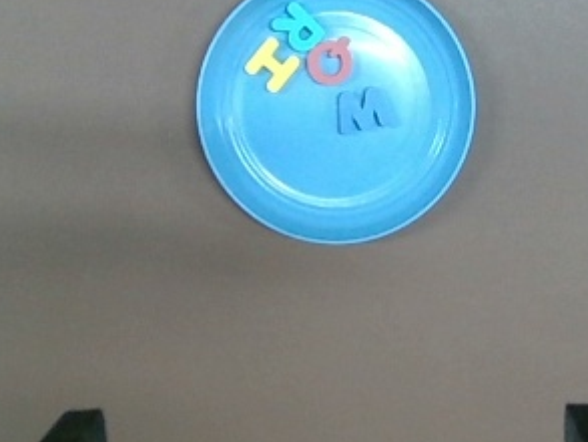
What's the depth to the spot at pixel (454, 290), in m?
The depth of the spot at pixel (454, 290) is 0.595 m.

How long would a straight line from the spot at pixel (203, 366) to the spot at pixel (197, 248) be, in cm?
The 3D distance between the spot at pixel (203, 366) and the spot at pixel (197, 248) comes to 9.3 cm.

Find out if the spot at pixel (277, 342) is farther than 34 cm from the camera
yes

